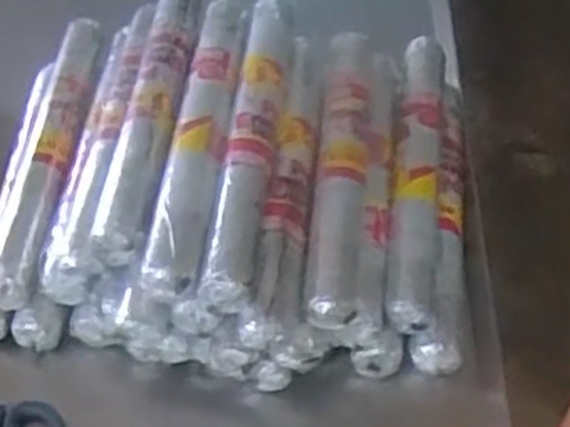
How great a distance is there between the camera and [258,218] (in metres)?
0.603

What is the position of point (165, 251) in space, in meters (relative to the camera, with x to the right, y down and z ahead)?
(-0.074, 0.024, 0.568)

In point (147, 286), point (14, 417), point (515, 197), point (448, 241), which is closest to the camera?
point (147, 286)

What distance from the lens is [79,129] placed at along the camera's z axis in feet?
2.465

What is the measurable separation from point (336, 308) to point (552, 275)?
1.429 m

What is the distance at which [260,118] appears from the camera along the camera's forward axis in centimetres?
66.1

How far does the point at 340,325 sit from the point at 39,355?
0.227m

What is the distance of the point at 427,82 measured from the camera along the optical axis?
0.780 meters

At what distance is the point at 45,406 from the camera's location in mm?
632

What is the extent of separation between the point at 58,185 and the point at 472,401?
1.153 ft

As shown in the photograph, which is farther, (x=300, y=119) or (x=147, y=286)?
(x=300, y=119)

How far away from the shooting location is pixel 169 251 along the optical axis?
1.873 feet

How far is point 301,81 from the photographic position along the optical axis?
2.339ft

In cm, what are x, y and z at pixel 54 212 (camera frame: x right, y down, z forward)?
(-17.1, -0.1, 67.6)

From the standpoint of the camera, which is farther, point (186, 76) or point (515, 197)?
point (515, 197)

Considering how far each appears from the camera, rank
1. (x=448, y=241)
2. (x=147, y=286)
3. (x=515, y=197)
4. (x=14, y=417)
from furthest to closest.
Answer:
(x=515, y=197), (x=448, y=241), (x=14, y=417), (x=147, y=286)

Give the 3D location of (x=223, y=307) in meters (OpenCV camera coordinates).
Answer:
(-0.038, 0.058, 0.575)

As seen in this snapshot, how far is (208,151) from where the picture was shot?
635 millimetres

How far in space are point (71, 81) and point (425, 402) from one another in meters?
0.383

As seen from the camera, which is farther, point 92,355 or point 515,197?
point 515,197

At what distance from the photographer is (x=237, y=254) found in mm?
572

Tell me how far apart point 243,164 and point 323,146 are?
0.085 meters

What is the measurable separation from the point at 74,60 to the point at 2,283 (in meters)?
0.226
